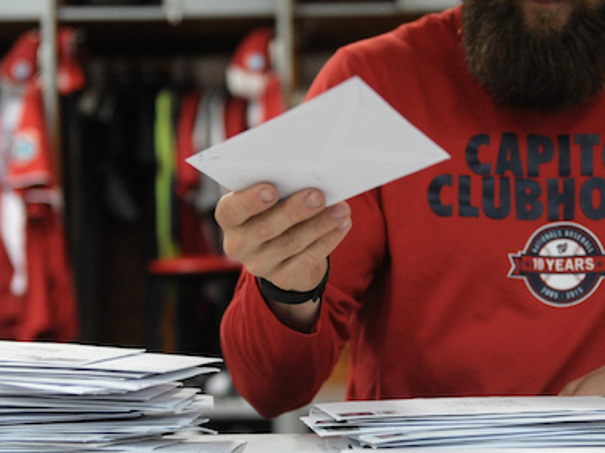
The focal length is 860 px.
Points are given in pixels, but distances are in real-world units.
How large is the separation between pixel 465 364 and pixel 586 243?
0.22 m

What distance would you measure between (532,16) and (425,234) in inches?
12.7

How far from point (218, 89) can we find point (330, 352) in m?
2.30

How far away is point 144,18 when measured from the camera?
3023 mm

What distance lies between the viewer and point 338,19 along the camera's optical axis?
10.0ft

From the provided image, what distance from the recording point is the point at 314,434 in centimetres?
86

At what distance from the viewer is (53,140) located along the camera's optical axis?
298cm

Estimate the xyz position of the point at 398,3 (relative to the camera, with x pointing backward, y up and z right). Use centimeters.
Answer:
(-293, 76, 33)

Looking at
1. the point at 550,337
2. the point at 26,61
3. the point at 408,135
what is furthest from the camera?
the point at 26,61

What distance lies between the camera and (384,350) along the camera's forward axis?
3.61ft

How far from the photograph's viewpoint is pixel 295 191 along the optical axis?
72cm

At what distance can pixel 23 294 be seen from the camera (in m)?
2.94

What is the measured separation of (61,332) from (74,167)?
687 millimetres

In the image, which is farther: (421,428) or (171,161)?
(171,161)

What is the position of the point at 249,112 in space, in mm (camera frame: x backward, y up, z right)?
(-3017, 400, -184)

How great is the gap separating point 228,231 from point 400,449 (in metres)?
0.25

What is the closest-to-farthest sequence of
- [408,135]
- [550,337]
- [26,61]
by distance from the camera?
[408,135], [550,337], [26,61]

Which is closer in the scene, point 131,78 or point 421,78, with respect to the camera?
point 421,78

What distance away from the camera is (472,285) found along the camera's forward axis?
1053mm

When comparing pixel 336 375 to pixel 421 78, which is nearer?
pixel 421 78

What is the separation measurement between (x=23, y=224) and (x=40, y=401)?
228 centimetres

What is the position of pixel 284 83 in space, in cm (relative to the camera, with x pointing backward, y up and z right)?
(-292, 49, -6)

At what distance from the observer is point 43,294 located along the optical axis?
2923 mm
